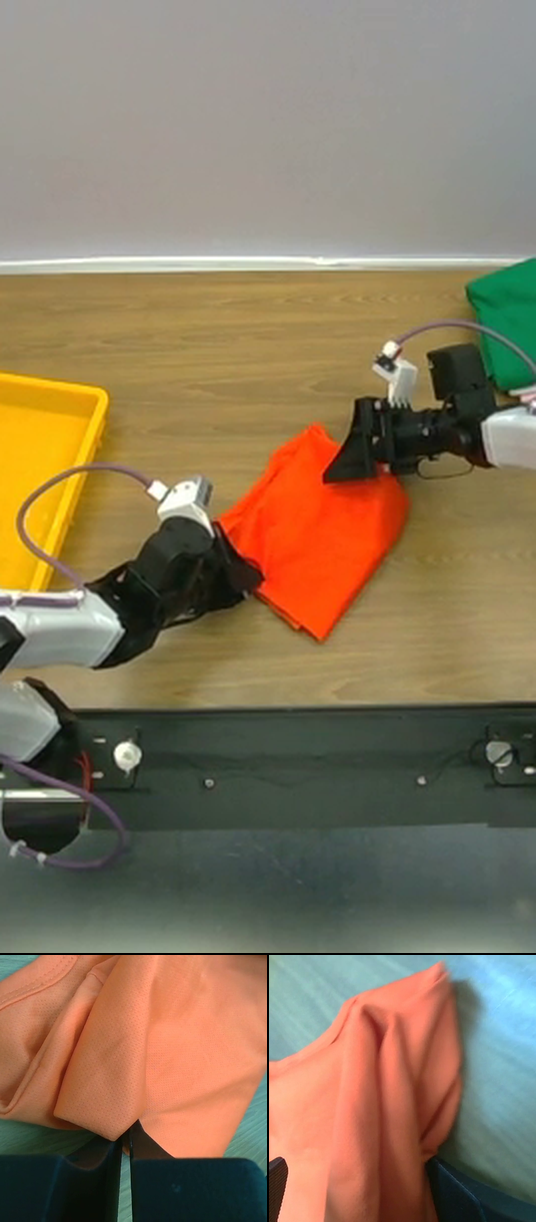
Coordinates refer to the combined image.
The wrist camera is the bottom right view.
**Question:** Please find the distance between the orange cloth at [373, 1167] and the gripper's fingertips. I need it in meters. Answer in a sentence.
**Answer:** From the fingertips, the distance to the orange cloth at [373, 1167] comes to 0.032 m.

